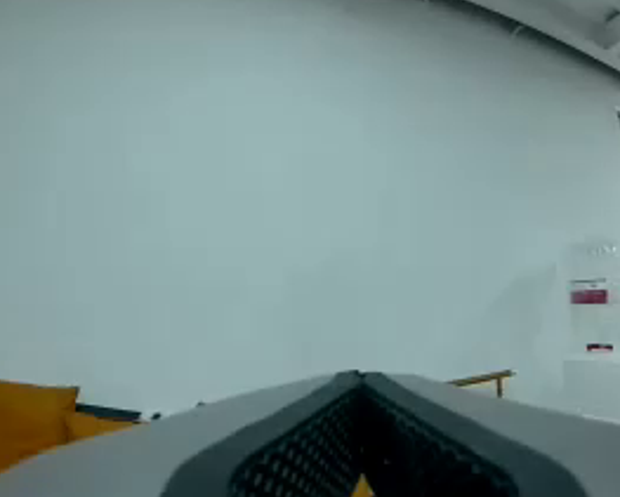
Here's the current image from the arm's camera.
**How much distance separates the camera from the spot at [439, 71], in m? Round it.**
Somewhere near 1.66 m.

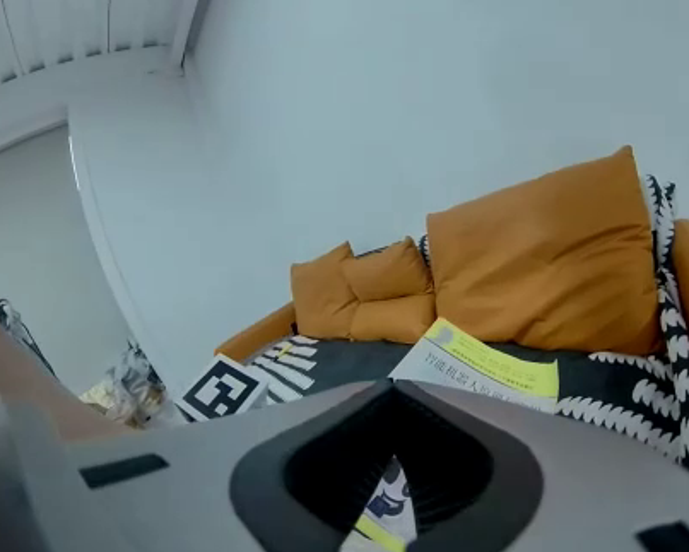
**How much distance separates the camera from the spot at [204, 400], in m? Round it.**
Somewhere near 0.21 m.

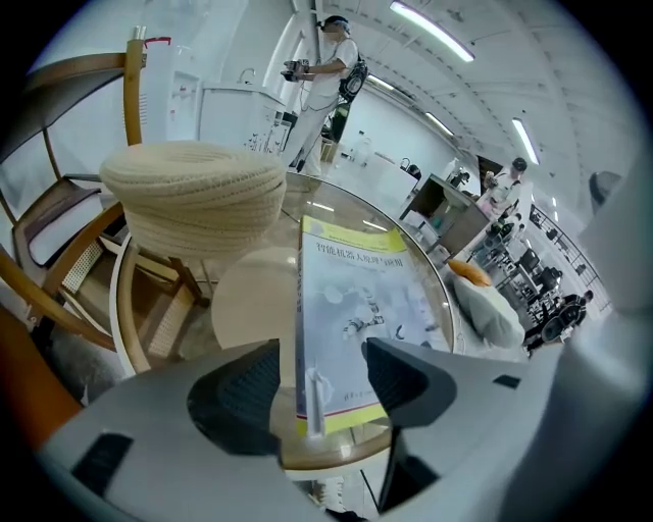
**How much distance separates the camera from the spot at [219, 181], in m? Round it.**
Somewhere near 0.09 m.

